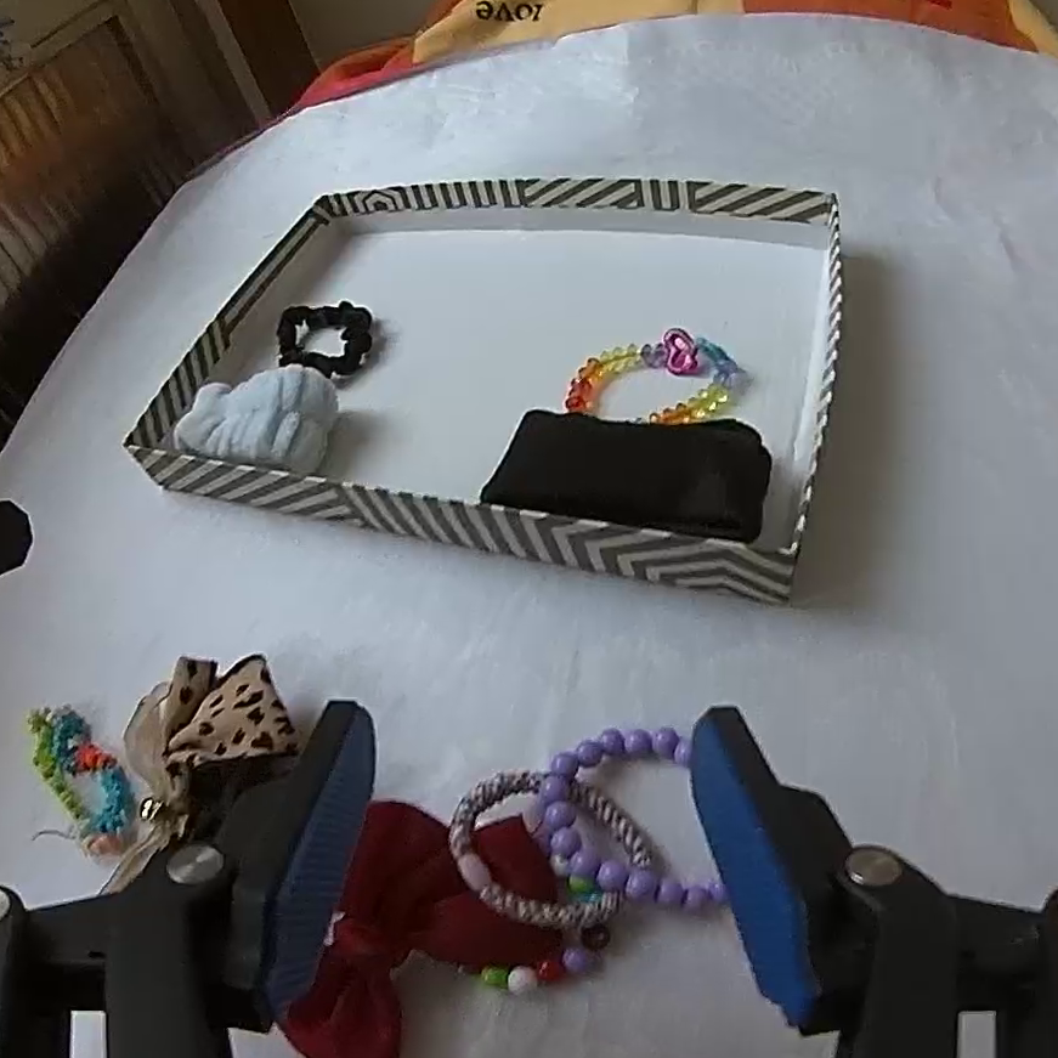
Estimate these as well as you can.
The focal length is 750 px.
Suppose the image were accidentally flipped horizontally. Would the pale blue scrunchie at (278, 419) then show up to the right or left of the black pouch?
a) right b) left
a)
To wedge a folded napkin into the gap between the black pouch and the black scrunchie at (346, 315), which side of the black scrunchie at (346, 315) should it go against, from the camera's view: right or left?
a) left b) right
b)
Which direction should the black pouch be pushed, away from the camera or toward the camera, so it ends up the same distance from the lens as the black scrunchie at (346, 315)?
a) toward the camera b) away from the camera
b)
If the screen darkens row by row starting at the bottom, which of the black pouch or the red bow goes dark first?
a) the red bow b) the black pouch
a)
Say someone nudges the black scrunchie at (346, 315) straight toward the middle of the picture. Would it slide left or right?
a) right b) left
a)
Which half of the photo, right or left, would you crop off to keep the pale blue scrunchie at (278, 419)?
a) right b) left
a)
